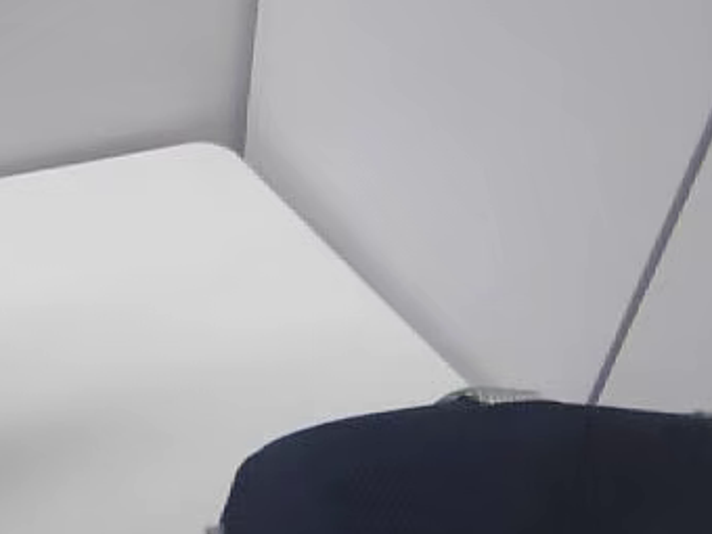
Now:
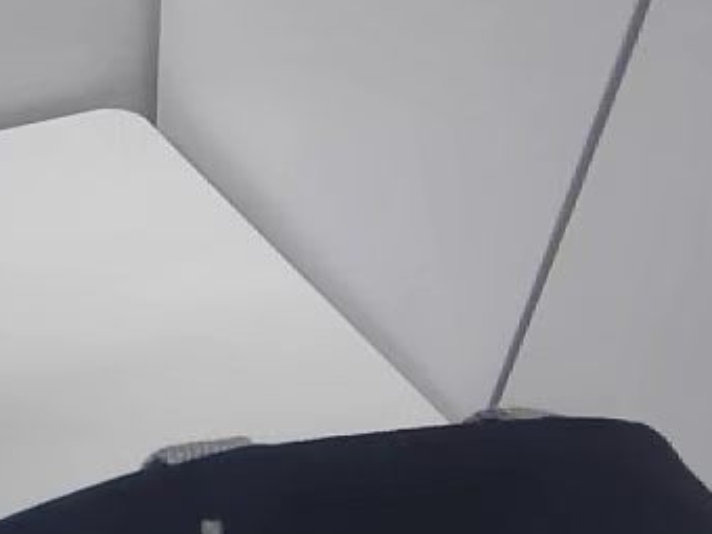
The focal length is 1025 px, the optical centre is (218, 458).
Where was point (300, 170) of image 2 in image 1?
[392, 195]
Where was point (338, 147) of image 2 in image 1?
[432, 171]
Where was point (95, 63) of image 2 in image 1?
[189, 97]
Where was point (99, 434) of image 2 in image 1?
[202, 442]
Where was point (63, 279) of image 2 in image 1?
[163, 298]
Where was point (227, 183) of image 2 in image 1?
[315, 209]
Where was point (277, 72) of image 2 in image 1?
[371, 101]
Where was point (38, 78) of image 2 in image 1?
[136, 111]
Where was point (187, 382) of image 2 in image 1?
[284, 394]
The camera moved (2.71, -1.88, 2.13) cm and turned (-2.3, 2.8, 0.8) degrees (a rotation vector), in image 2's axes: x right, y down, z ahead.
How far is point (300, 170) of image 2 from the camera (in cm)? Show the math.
Match in image 1: (392, 195)
Lens distortion: small
With the camera's turn undone = (392, 195) rotated by (2.3, -2.8, -0.8) degrees = (339, 151)
Shift in x = 339 − 300 = 39 px
Pixels from centre = 339 − 218 = 121 px
Depth = (focal length × move right − pixels from centre × move ahead) ÷ shift = (1025 × 2.71 − 121 × 2.13) ÷ 39 = (2777.75 − 257.73) ÷ 39 = 2520.02 ÷ 39 = 64.6 cm
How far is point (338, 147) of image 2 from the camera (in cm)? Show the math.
Match in image 1: (432, 171)
Lens distortion: small
With the camera's turn undone = (432, 171) rotated by (2.3, -2.8, -0.8) degrees = (378, 126)
Shift in x = 378 − 338 = 40 px
Pixels from centre = 378 − 218 = 160 px
Depth = (focal length × move right − pixels from centre × move ahead) ÷ shift = (1025 × 2.71 − 160 × 2.13) ÷ 40 = (2777.75 − 340.8) ÷ 40 = 2436.95 ÷ 40 = 60.9 cm
